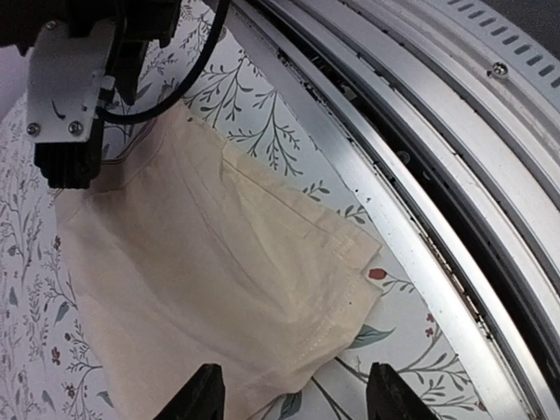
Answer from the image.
- the fabric at (203, 261) left or right of hand: Left.
- lens-to-fabric at (203, 261) distance: 180 mm.
